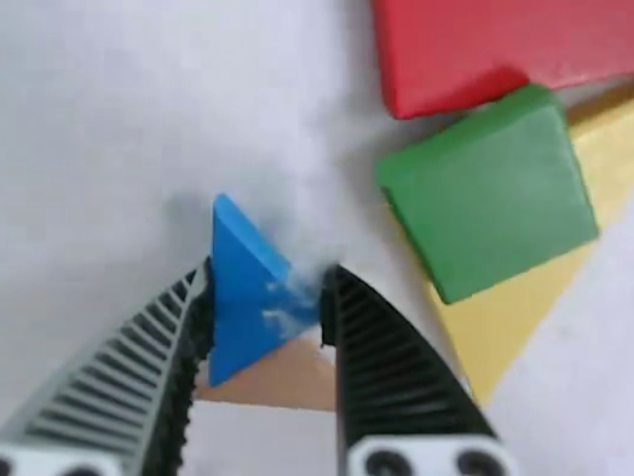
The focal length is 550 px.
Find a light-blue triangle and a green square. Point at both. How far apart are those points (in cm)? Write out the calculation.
Light-blue triangle: pixel (241, 300), depth ≈ 11.6 cm
Green square: pixel (489, 191), depth ≈ 10.8 cm
Difference in the image plane ≈ 5.4 cm
Depth difference = 11.6 − 10.8 = 0.8 cm
Distance = √(difference in the image plane² + depth difference²) = √(5.4² + 0.8²) = 5.5 cm
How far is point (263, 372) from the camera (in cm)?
13.5
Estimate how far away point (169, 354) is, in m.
0.10
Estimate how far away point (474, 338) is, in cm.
13.8
